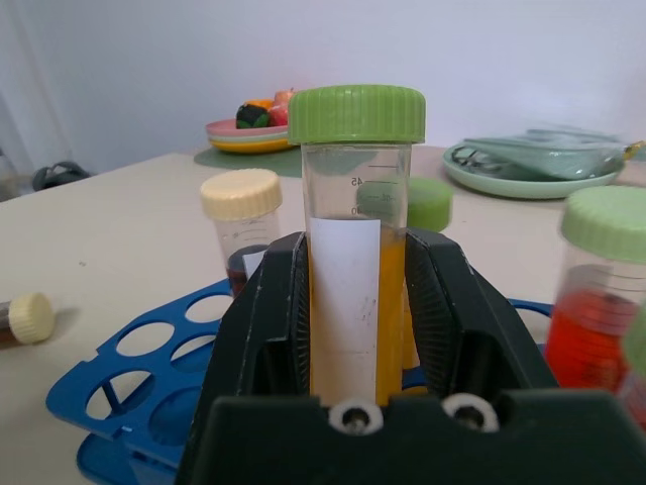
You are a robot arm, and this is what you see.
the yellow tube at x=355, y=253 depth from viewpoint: 9.0 cm
